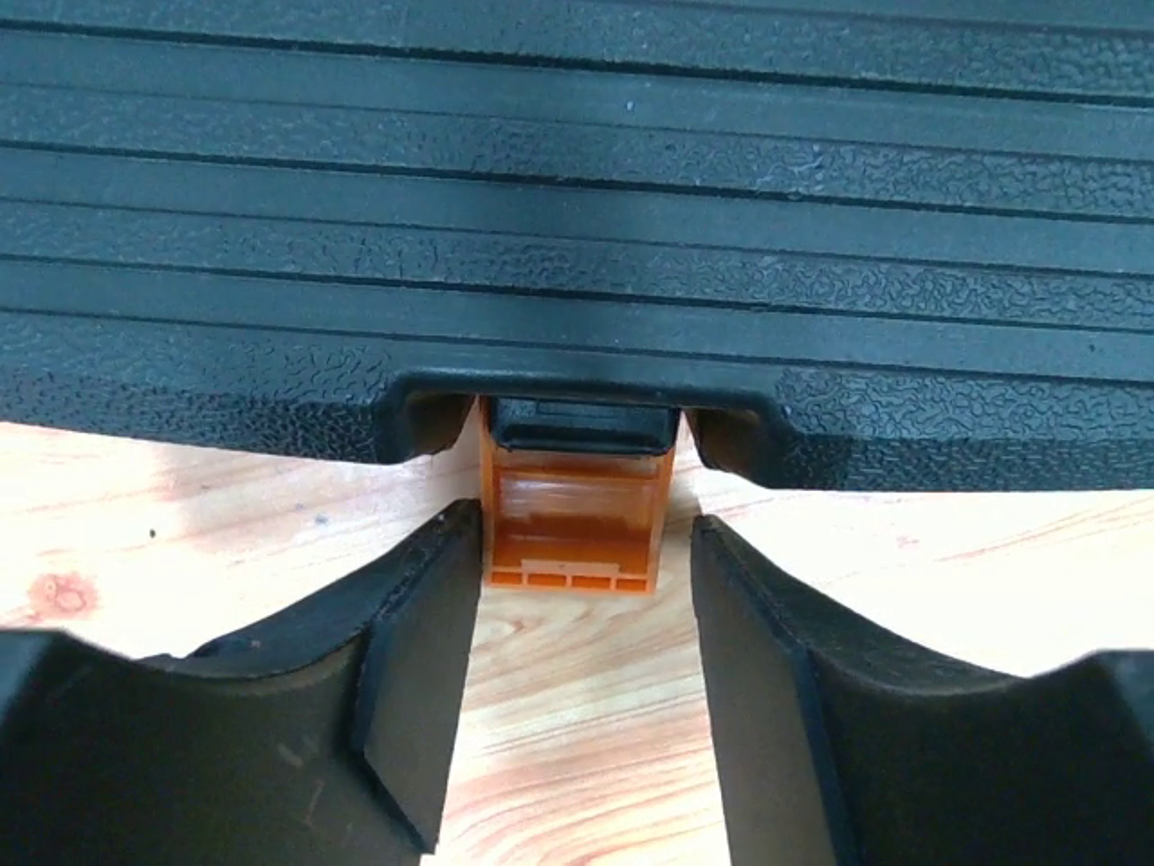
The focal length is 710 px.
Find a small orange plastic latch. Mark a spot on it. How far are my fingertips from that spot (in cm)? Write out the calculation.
Where the fingertips would meet: pixel (584, 527), depth ≈ 14.9 cm
Small orange plastic latch: pixel (574, 522), depth ≈ 14.4 cm
Forward = object depth - fingertip depth = 14.4 - 14.9 = -0.5 cm
Right of the fingertips ≈ -0.2 cm
Down from the fingertips ≈ -0.2 cm
Distance = √(forward² + right² + down²) = √((-0.5)² + (-0.2)² + (-0.2)²) = 0.6 cm
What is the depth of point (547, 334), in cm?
7.6
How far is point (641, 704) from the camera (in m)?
0.16
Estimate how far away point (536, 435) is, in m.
0.10
